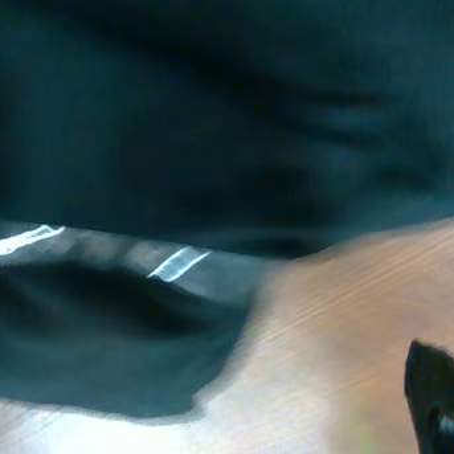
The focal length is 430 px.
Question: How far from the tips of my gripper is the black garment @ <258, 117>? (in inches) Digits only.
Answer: 2.6

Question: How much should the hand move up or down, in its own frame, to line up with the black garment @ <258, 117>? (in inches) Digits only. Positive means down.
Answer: -1.9

